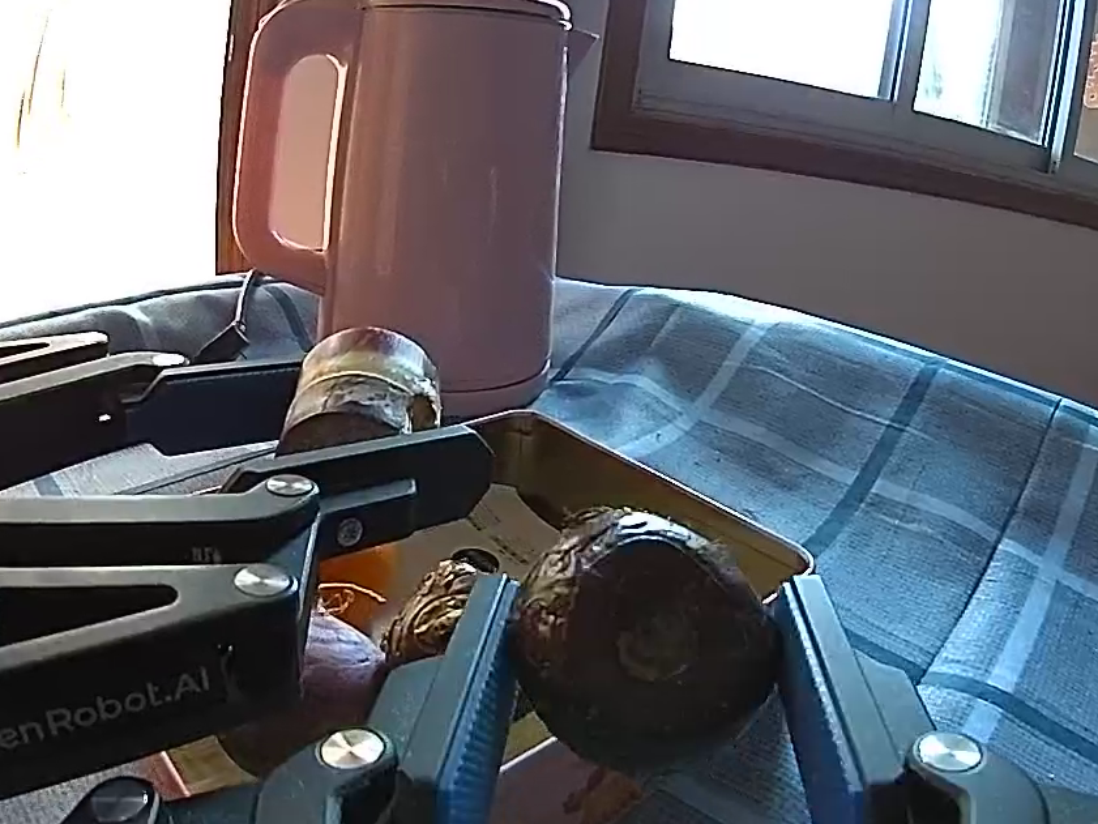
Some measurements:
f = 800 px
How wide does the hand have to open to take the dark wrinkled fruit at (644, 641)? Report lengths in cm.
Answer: Around 4 cm
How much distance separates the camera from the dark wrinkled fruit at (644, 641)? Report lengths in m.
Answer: Around 0.10 m
